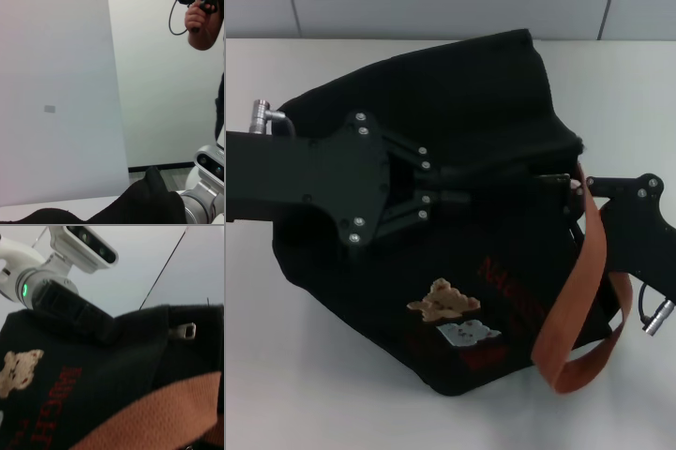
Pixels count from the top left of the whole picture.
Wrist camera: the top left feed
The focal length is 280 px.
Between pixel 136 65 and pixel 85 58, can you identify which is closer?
pixel 85 58

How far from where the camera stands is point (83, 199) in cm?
82.1

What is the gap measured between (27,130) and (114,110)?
0.820ft

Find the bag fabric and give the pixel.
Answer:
(145, 205)

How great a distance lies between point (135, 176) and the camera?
2.76 meters

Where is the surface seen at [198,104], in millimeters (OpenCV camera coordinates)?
(756, -64, 2516)

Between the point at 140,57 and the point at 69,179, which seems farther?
the point at 140,57

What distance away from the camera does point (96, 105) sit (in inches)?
31.22

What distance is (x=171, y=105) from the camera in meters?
2.50

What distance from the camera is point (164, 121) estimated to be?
2.55 meters

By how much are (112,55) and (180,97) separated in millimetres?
1808

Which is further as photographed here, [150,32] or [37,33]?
[150,32]

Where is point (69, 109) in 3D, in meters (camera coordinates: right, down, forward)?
(-0.119, -0.007, 0.789)

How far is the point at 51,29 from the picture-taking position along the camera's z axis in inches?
29.79

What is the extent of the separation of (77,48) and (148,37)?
1681 millimetres

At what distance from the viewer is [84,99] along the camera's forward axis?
0.79 m

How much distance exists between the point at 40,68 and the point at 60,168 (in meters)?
0.28

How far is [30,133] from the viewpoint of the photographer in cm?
79.1
